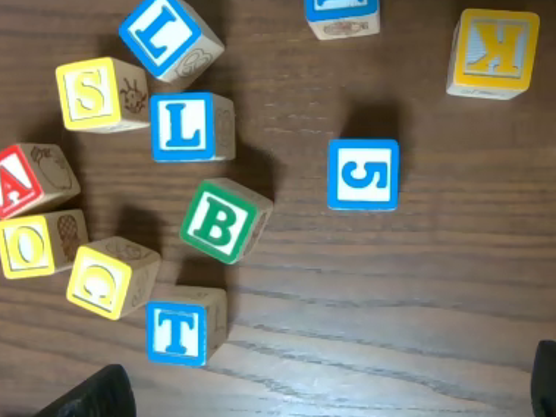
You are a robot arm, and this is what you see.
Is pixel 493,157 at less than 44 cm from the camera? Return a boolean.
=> True
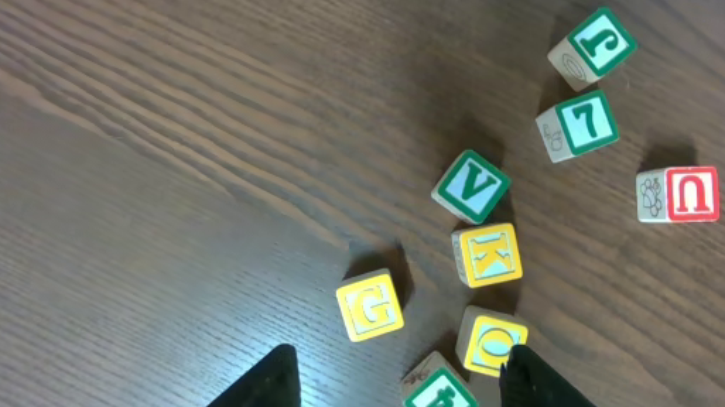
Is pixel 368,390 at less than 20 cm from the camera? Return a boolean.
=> False
